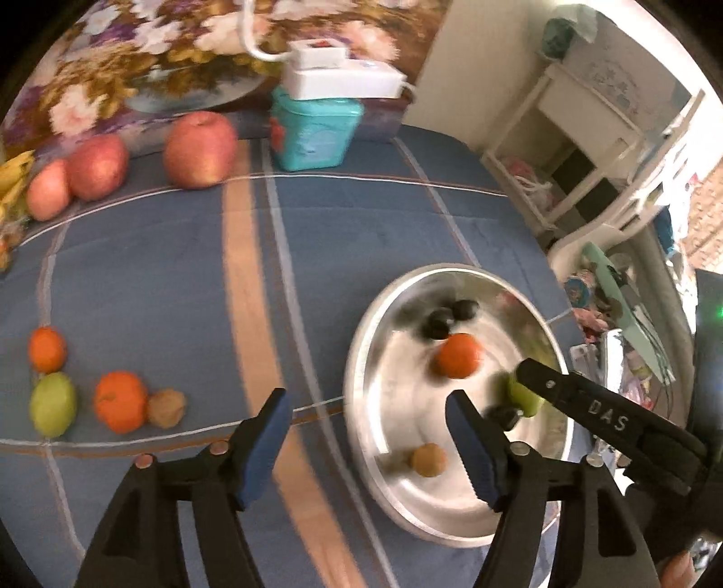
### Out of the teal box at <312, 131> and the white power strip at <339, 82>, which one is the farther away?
The teal box, by depth.

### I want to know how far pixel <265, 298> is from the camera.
About 19.5 cm.

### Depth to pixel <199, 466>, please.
It's 6.5 cm away.

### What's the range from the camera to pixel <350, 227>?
Maybe 25.1 cm.

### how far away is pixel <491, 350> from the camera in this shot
25.3 cm or so.

